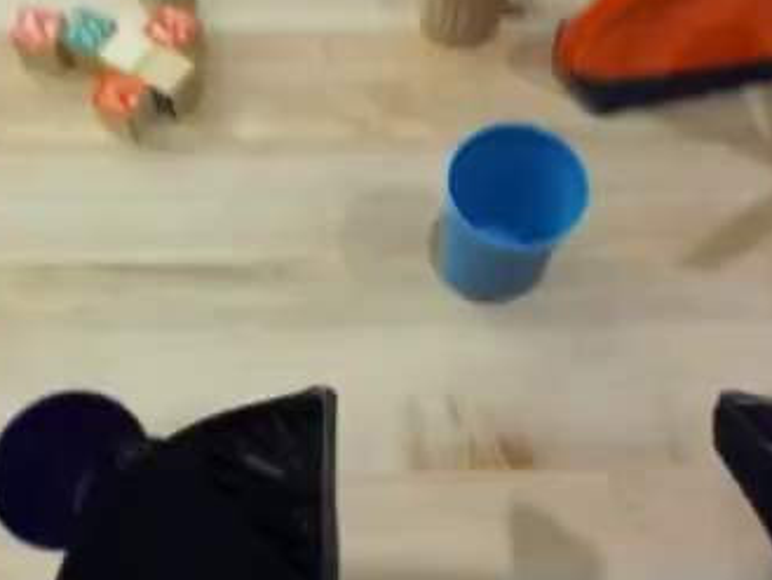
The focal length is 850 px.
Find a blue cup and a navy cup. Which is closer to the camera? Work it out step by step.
Blue cup: at (515, 207), depth ≈ 52.6 cm
Navy cup: at (52, 466), depth ≈ 43.6 cm
Depths: 43.6 < 52.6
Answer: navy cup
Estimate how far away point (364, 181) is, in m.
0.56
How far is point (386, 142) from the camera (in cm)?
57.5
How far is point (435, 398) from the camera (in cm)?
51.4
